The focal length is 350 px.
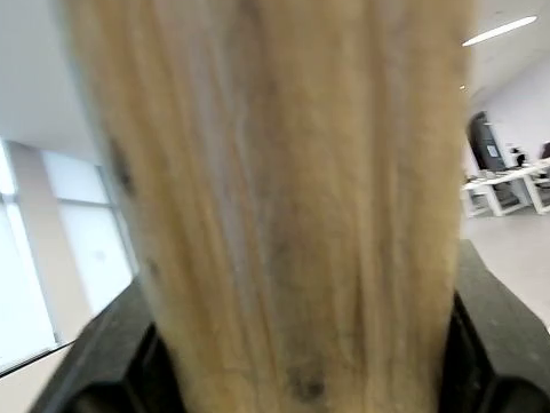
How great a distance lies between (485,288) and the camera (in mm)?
58

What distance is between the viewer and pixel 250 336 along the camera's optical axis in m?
0.058

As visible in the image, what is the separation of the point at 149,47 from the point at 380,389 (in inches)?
2.48

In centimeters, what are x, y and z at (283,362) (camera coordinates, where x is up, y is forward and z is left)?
(-2.6, 5.9, -0.1)

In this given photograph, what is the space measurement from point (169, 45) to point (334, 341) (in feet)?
0.162

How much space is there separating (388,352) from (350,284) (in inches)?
0.57

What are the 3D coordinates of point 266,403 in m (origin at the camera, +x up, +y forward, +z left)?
(-0.035, 0.062, 0.001)

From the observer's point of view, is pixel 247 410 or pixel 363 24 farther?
pixel 247 410

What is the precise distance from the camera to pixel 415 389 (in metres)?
0.060

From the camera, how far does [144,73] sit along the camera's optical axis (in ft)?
0.143

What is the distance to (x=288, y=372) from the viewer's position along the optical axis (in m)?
0.060

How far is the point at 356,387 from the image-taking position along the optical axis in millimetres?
60

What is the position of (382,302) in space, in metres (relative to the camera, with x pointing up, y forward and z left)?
(-0.015, 0.054, -0.017)

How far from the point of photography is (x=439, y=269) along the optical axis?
0.173 feet

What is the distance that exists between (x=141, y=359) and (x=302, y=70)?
0.049 m

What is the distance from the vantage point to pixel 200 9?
0.132 feet

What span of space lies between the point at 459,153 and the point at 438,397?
4.4 cm

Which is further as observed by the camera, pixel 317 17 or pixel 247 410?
pixel 247 410

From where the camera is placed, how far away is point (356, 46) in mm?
42

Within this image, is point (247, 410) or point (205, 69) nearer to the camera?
point (205, 69)

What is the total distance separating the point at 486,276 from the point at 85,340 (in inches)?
2.76
